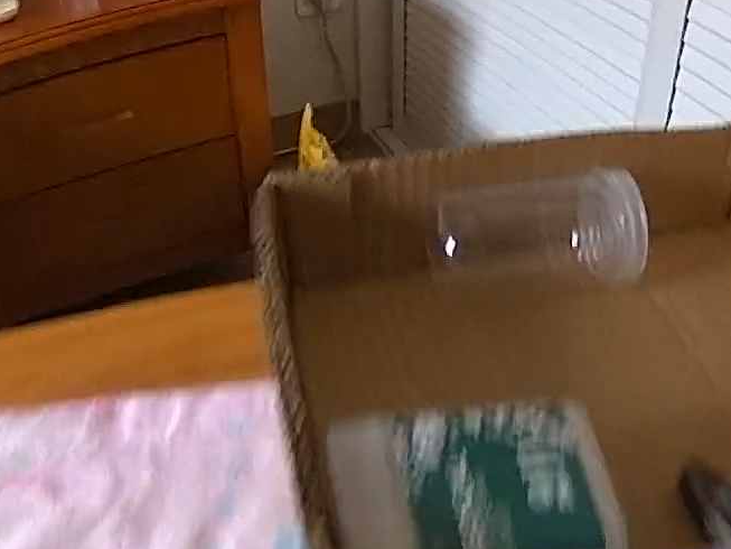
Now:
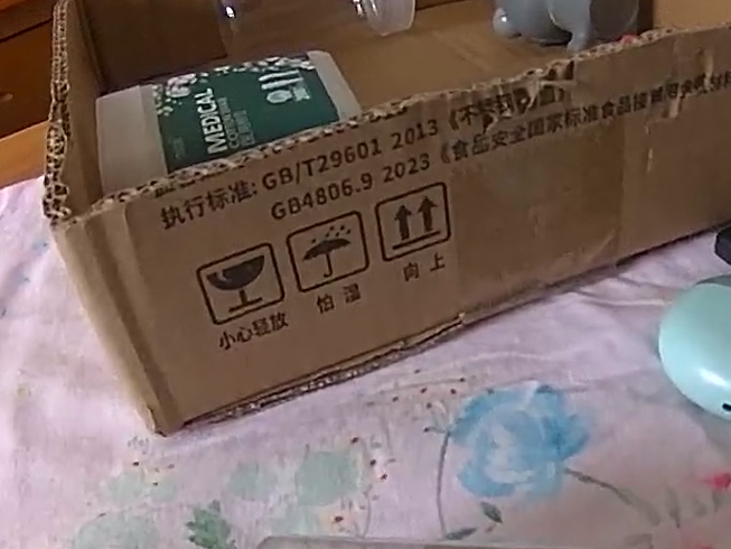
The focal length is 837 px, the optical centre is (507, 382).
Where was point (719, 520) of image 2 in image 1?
out of view
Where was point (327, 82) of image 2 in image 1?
[590, 475]
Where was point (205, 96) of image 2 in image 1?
[459, 473]
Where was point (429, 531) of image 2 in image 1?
out of view
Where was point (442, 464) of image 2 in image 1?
out of view
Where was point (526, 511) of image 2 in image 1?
out of view
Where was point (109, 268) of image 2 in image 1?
out of view
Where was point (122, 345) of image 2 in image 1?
out of view
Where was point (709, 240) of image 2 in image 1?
out of view
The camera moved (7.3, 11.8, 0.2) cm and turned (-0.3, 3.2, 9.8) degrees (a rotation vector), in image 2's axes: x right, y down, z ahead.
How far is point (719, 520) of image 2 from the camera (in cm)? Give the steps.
Match in image 1: out of view, so can't triangulate
Depth by eye ≈ 19.9 cm
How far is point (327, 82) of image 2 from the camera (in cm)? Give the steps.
Match in image 1: (590, 475)
Lens distortion: too large to triangulate
Depth by eye ≈ 25.1 cm
